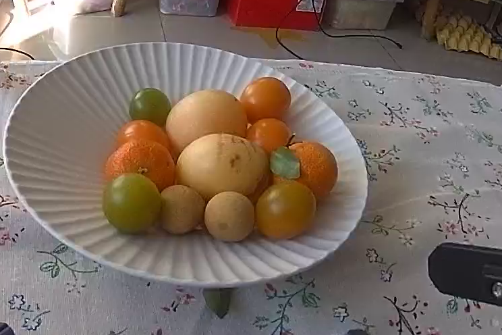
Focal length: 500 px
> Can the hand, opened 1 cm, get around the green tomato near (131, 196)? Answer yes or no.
no
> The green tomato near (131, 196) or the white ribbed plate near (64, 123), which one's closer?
green tomato
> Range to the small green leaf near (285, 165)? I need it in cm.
26.2
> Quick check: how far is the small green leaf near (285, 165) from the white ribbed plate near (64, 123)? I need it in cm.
13.5
